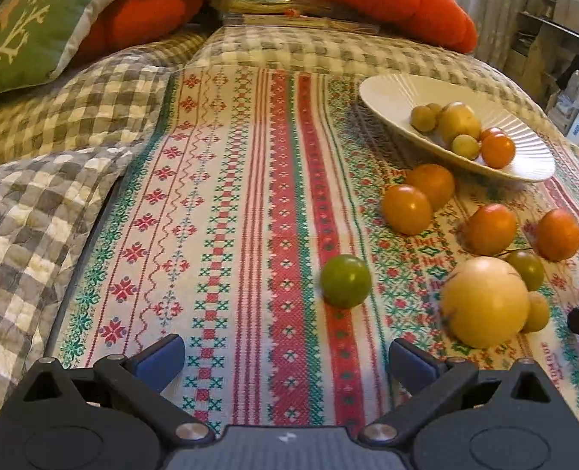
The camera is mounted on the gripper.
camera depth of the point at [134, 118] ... 10.2 inches.
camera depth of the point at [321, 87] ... 13.5 inches.
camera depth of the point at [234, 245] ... 7.9 inches.
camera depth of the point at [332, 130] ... 12.2 inches.
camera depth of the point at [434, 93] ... 13.2 inches.
